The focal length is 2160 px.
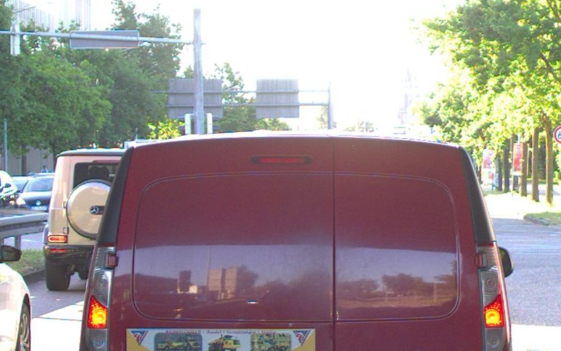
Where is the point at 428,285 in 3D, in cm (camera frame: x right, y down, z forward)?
(54, 39, 786)

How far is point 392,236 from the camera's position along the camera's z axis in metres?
7.85

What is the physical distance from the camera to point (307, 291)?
785 centimetres

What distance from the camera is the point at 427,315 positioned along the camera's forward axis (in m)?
7.86

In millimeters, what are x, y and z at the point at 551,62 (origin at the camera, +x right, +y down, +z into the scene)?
(9058, -3748, 71902)

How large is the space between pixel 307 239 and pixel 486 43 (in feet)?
233

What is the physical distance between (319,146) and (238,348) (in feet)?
2.63

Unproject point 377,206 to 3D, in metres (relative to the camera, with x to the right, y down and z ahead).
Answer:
(0.35, 0.11, 7.88)

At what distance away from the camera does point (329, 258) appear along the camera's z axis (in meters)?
7.86

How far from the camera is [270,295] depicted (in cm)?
785

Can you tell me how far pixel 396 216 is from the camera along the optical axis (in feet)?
25.9

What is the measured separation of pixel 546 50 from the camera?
238ft

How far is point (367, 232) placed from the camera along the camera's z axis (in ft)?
25.8

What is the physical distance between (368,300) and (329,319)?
159mm

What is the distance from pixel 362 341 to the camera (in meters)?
7.84
